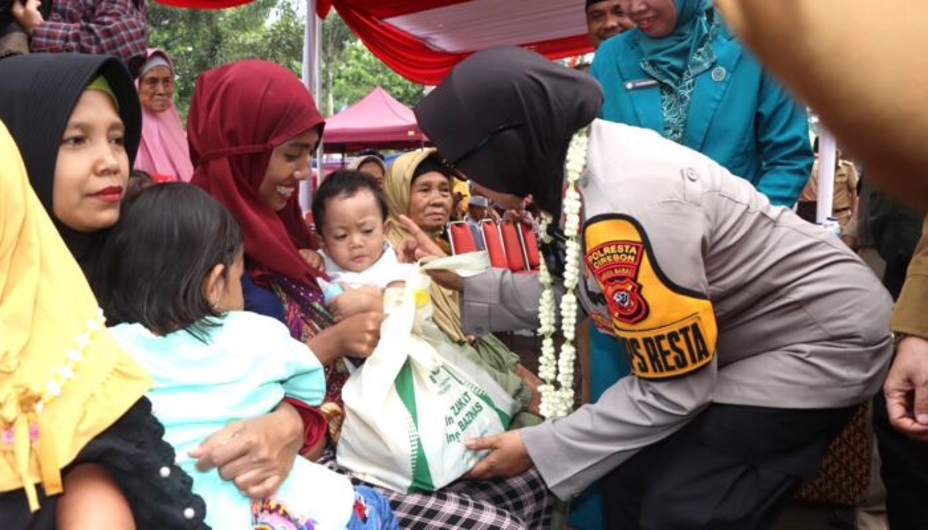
distance from camera to the white jasmine garland at (568, 355)?
(A) 1.94 m (B) 0.94 m (C) 0.45 m (D) 0.22 m
(A)
How far does the shoulder patch at (647, 301) lie from the point of view of this shot?
(A) 0.98 m (B) 0.58 m (C) 1.65 m (D) 0.34 m
(C)
length the shoulder patch at (647, 301) please
(A) 0.19 m (B) 0.27 m
(B)
what is distance between the shoulder patch at (647, 301) and the yellow headscarf at (398, 233)
(A) 1.34 m (B) 2.08 m
(A)
